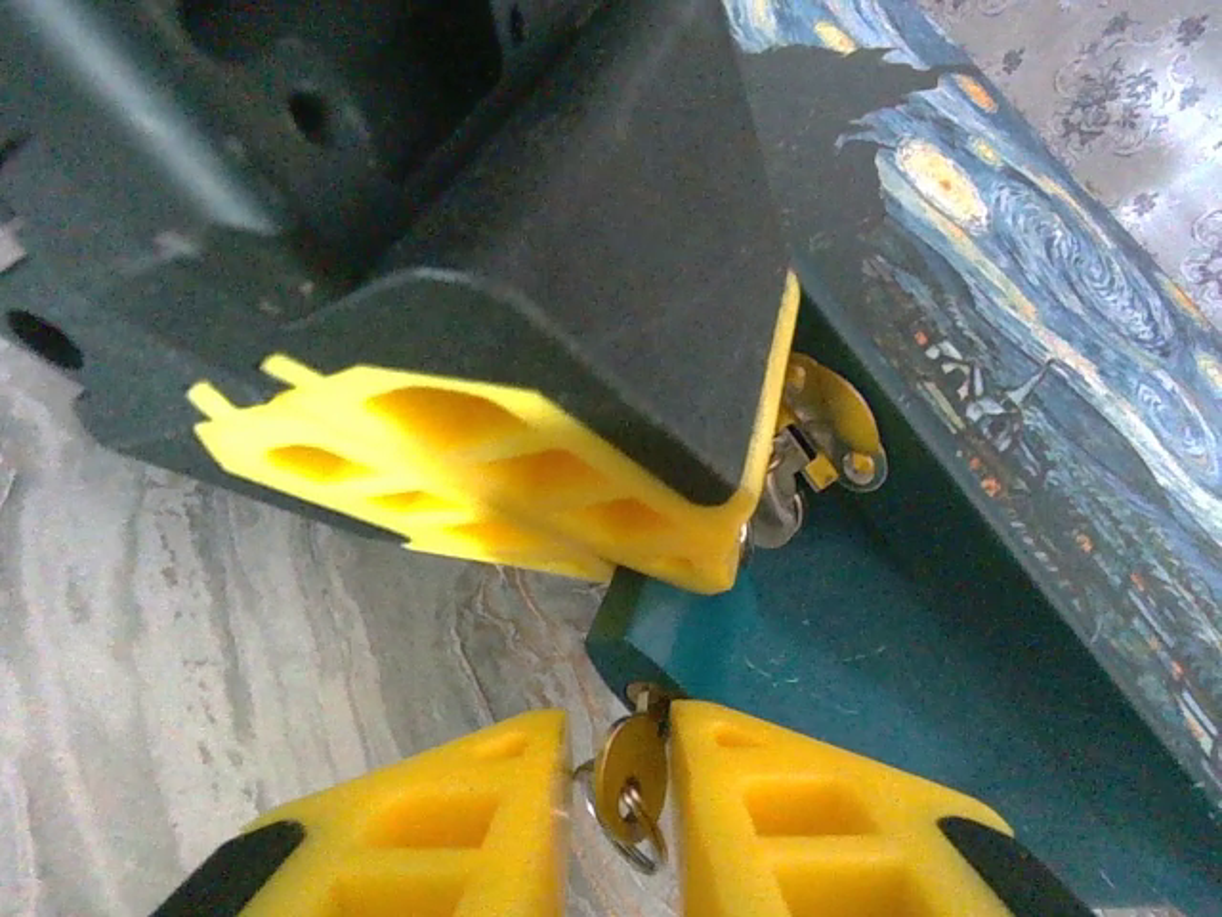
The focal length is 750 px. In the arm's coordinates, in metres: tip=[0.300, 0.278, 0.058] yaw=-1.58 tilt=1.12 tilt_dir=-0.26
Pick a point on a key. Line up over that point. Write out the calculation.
Key: pixel (632, 768)
Going straight down, the gripper lands at: (622, 741)
Gap right in the picture ≈ 0.000 m
Gap up in the picture ≈ -0.004 m
Picture right, in the arm's axes = (cos(yaw), sin(yaw)) = (cos(-1.58), sin(-1.58)) = (-0.009, -1.000)
Picture up, in the arm's axes = (-sin(yaw), cos(yaw)) = (1.000, -0.009)
Move = gap right * picture right + gap up * picture up = 0.000 * (-0.009, -1.000) + (-0.004) * (1.000, -0.009) = (-0.004, 0.000) m
New position = tip + move = (0.300, 0.278) + (-0.004, 0.000) = (0.296, 0.278) m
Length of the move = sqrt((-0.004)^2 + 0.000^2) = 0.004 m
Lined up already (within 0.02 m)? 0.004 < 0.02, so yes
